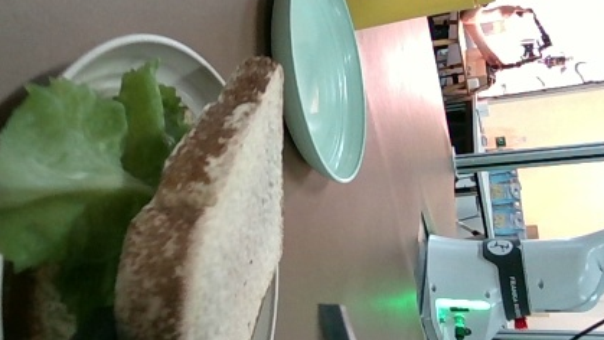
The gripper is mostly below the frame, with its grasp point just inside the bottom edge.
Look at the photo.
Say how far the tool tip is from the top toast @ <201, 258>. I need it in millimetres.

33 millimetres

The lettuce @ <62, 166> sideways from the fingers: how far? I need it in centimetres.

left: 4.6 centimetres

